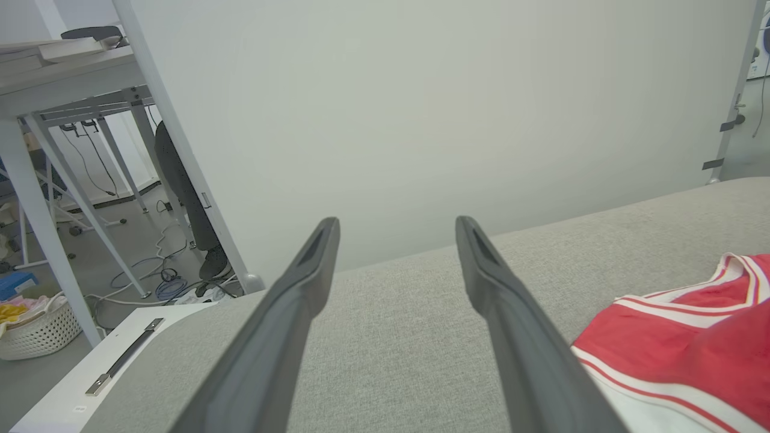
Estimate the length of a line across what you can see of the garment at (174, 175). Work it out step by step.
Real size: about 44.1 cm
Opposite edges: (155, 133), (210, 249)
Size in pixels = sqrt((210 - 155)^2 + (249 - 133)^2) = 128 px
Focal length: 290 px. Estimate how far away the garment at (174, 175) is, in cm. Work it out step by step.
Distance = focal length * real size / size in pixels = 290 * 44.1 / 128 = 99.9 cm
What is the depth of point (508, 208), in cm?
67.8
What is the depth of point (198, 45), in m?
0.48
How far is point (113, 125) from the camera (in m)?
2.14
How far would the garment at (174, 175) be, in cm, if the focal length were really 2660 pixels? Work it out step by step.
Distance = focal length * real size / size in pixels = 2660 * 44.1 / 128 = 916.5 cm
